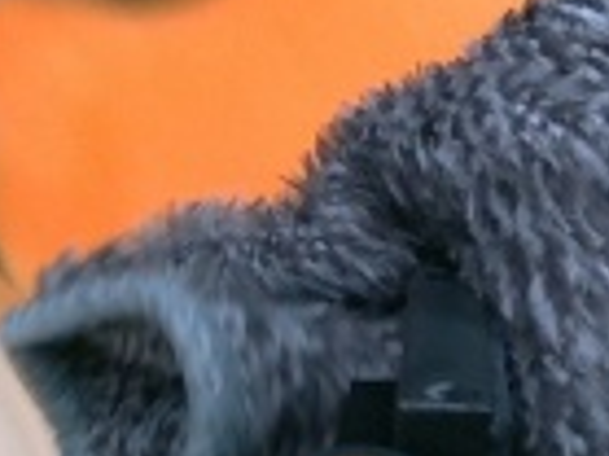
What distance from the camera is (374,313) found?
0.298ft

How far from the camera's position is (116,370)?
9.7cm

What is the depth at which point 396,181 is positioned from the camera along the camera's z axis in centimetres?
8.8

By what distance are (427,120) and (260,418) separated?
0.102 ft

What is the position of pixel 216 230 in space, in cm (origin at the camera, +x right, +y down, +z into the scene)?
(-0.8, 0.0, 9.4)

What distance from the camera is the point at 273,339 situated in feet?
0.286

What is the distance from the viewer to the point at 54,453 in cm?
19.3

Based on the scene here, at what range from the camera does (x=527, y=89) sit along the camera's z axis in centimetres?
8.7

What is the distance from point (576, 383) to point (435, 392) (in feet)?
0.045

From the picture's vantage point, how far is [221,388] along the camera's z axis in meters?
0.086

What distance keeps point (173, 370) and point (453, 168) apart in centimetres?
3.3

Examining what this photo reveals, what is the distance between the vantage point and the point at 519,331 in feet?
0.260

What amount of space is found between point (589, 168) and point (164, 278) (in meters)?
0.041

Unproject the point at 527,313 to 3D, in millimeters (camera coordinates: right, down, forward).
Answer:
(19, 7, 79)

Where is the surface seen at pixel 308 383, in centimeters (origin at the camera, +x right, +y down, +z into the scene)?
(0.1, 1.4, 8.7)

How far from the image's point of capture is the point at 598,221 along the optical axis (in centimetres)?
8.2
